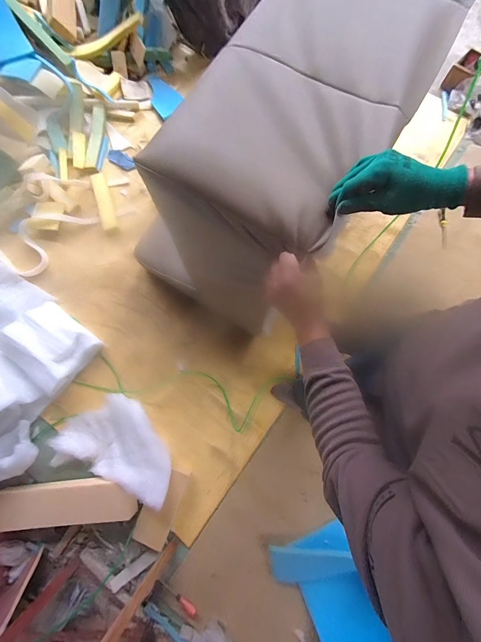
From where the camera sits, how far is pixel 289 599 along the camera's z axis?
1188mm

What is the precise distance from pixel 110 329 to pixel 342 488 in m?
1.36

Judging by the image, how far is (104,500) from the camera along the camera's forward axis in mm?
1173

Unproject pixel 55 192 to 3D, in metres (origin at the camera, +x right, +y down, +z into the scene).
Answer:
(-1.060, -0.740, 1.526)

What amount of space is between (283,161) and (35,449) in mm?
1500

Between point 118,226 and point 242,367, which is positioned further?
point 118,226

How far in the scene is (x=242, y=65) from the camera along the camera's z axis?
19.22 inches

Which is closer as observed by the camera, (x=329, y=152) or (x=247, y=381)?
(x=329, y=152)

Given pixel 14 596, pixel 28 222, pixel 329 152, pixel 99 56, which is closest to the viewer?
pixel 329 152

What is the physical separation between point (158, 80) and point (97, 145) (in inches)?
24.55

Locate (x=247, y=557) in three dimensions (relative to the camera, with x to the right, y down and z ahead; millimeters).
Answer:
(32, 1083, 1215)

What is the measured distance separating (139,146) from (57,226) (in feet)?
2.37

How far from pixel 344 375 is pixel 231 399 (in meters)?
1.01

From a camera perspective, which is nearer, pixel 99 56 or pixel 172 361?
pixel 172 361

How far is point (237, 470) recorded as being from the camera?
4.212 ft

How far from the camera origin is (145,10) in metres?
1.63

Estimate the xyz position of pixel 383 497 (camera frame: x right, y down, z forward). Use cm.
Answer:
(13.8, 16.9, 25.5)

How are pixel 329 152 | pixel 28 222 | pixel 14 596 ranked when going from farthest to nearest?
pixel 28 222 > pixel 14 596 > pixel 329 152

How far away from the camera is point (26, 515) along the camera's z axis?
3.800ft

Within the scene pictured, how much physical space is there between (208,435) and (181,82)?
229.4 centimetres

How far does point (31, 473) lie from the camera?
121.8 centimetres

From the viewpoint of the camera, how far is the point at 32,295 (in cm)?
143.4

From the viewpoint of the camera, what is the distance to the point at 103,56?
5.500 feet
